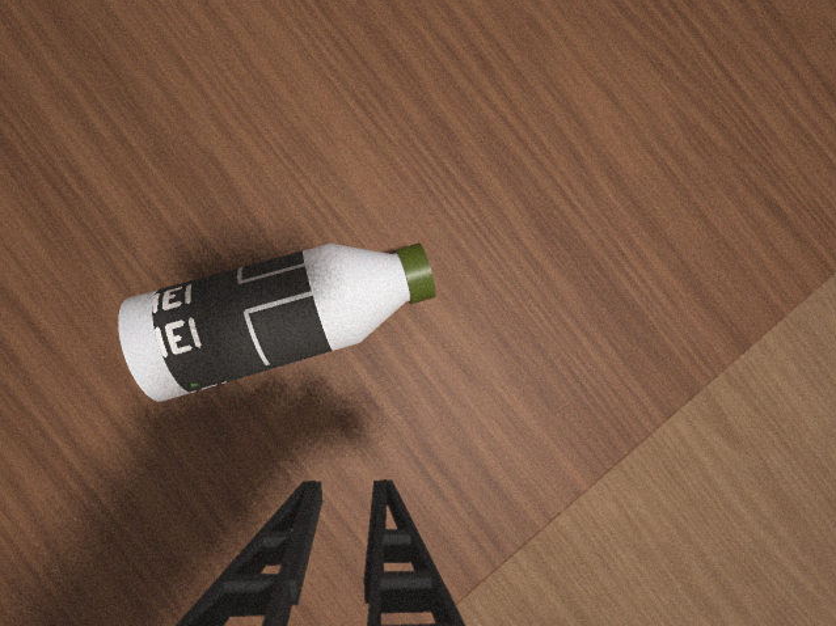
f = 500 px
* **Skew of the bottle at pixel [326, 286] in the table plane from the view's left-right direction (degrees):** 17 deg
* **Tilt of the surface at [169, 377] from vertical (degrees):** 47 deg
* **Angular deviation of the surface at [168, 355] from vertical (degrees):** 71 deg
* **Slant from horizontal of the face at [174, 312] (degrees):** 21 deg
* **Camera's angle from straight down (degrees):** 7 deg
